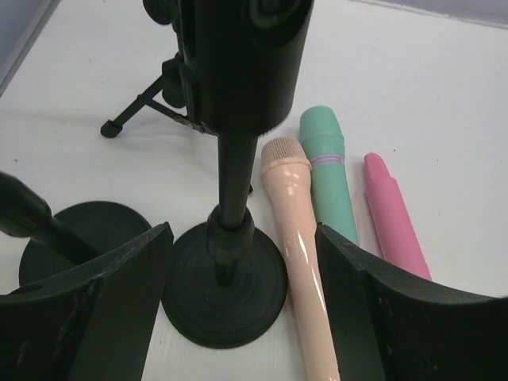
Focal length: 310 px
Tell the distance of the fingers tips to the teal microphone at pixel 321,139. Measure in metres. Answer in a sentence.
It's 0.189 m.
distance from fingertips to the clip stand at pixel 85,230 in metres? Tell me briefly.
Estimated at 0.181 m.
